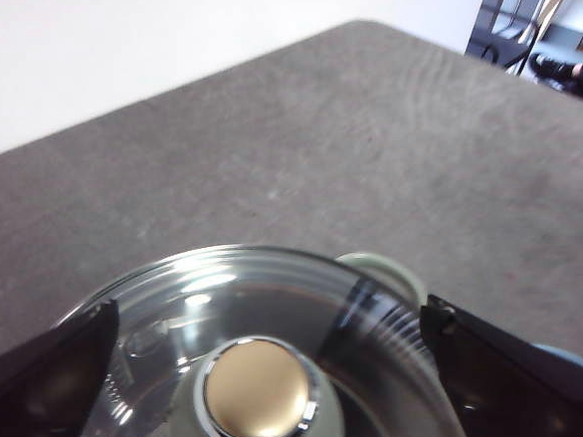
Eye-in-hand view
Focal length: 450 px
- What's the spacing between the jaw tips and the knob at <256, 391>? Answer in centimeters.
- 6cm
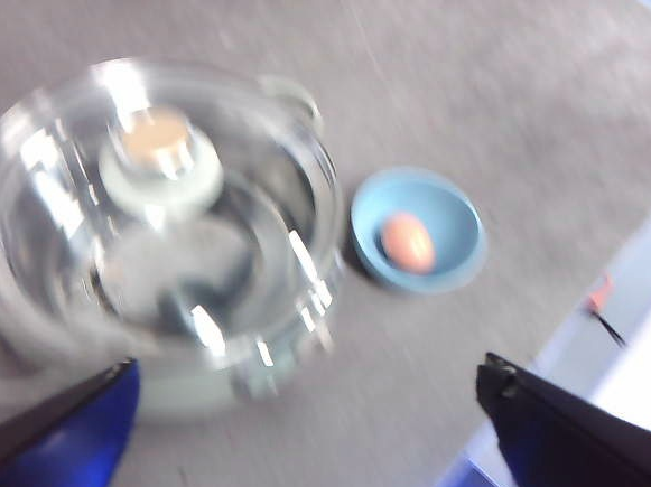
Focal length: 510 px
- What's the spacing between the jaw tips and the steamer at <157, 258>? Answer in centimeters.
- 34cm
